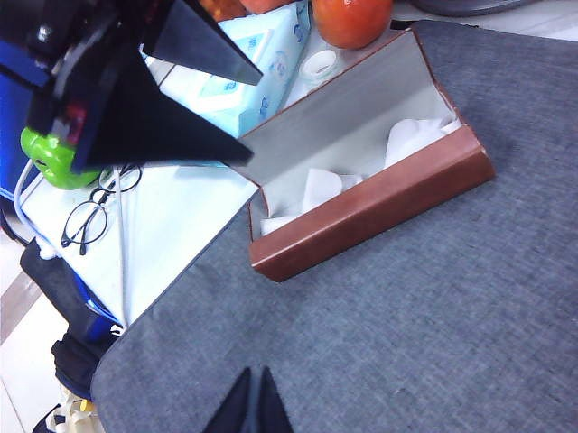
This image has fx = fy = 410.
### dist point (x=249, y=235) to point (x=533, y=58) in cm?
23.0 cm.

### dist point (x=437, y=276) to point (x=14, y=264) in cm?
257.0 cm.

### dist point (x=265, y=356) to point (x=448, y=138) in cm?
17.7 cm.

### How far off is point (x=249, y=235) from whoever took this picture in cm?
30.9 cm.

### Estimate the camera's range to point (x=533, y=58). (in cm)
27.5 cm.

### Report the depth value at point (x=437, y=276). (in cm)
23.3 cm.

